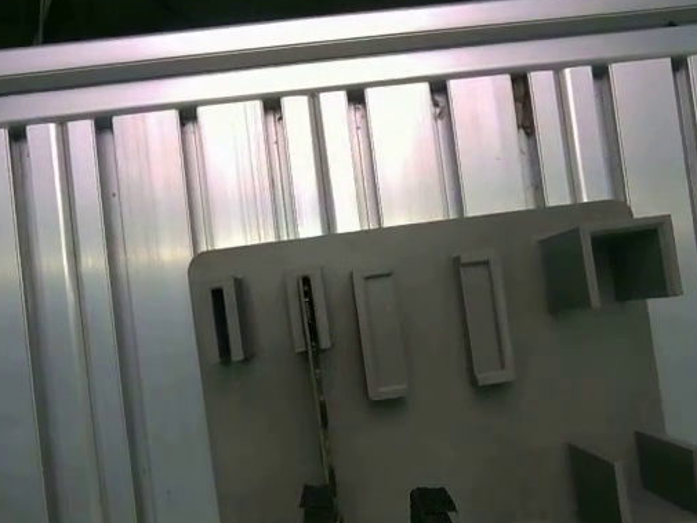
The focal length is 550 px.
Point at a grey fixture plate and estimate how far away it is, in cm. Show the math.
Pixel: (479, 417)
Edge pixels: (212, 449), (659, 393)
Apparent size = √((659 - 212)² + (449 - 393)²) = 450 px
Actual size ≈ 20.6 cm
Distance from the camera = focal length · actual size / apparent size = 550 · 20.6 / 450 = 25.2 cm
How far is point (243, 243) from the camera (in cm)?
25.4
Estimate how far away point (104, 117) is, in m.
0.257
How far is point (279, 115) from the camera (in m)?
0.264
